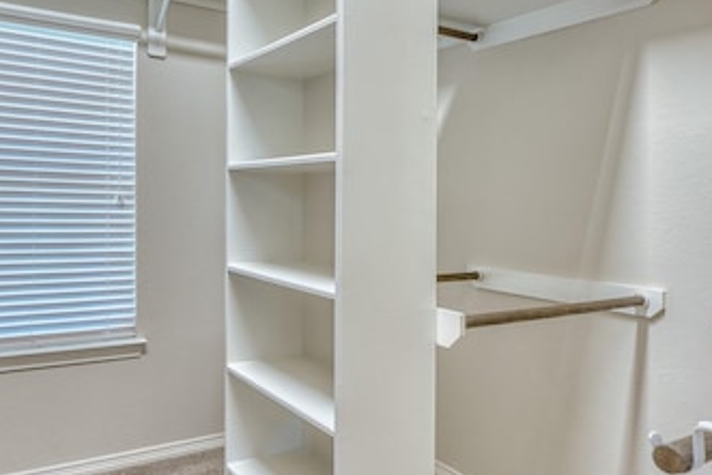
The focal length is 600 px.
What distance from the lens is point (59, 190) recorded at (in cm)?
231

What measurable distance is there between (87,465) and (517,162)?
210cm

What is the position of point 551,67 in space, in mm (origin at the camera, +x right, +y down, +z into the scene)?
(652, -592, 2156)

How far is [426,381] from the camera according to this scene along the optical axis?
1.53 meters

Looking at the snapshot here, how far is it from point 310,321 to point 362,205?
2.83ft

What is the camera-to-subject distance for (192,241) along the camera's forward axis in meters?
2.68

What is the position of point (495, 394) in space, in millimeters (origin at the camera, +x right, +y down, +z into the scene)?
(497, 573, 2464)

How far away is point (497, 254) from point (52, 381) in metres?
1.83

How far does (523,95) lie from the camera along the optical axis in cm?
224

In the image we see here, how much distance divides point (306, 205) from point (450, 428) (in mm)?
1169

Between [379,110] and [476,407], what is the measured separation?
60.4 inches

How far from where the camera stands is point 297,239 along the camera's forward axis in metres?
2.04

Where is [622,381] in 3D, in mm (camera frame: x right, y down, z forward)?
(791, 425, 2077)

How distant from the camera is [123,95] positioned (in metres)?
2.43

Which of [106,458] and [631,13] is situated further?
[106,458]

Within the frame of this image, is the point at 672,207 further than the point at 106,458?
No

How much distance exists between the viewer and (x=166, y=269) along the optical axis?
8.60ft

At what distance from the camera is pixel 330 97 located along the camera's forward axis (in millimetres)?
1952

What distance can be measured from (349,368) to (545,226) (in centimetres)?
110

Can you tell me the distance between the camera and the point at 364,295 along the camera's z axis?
4.61ft
